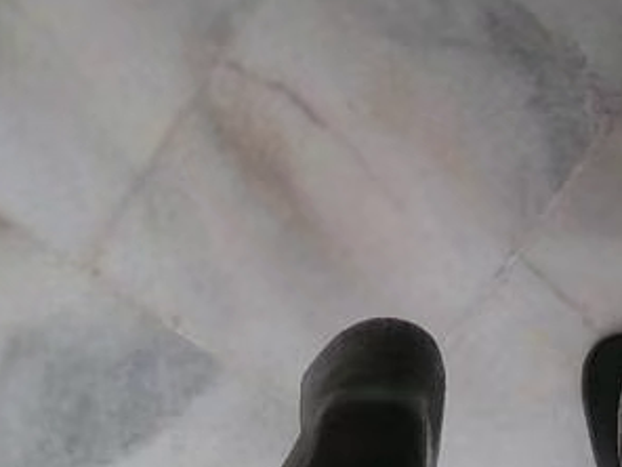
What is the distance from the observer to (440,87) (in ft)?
2.182

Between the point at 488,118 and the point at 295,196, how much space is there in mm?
164

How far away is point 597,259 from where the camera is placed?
626 mm

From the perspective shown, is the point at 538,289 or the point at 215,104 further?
the point at 215,104

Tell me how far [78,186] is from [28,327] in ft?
0.409

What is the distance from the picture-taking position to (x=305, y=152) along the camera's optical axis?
0.692 metres

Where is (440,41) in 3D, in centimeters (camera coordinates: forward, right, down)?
(66.7, 10.1, -14.9)

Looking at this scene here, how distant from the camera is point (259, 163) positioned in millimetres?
702

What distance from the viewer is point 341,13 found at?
0.689m

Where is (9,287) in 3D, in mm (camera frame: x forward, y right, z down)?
(757, -245, 45)

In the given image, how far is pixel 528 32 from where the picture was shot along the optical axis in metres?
0.648

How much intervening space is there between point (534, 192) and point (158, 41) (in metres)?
0.326

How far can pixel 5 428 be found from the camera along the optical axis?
75.9cm

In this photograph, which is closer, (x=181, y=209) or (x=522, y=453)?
(x=522, y=453)

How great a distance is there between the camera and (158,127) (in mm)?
725

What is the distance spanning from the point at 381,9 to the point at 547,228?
0.705ft

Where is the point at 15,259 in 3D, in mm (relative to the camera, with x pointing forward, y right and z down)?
(756, -239, 23)

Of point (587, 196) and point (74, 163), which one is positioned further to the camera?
point (74, 163)

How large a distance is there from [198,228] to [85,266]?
0.334 feet

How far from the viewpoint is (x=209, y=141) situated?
71.3 cm

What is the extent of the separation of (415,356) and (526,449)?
23.07 inches
